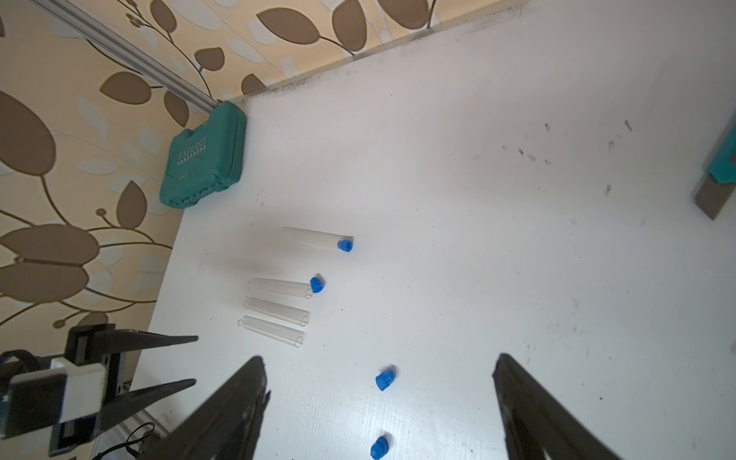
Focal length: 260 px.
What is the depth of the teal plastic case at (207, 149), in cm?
59.4
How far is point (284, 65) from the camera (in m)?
0.577
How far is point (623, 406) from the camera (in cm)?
22.0
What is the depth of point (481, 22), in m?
0.387
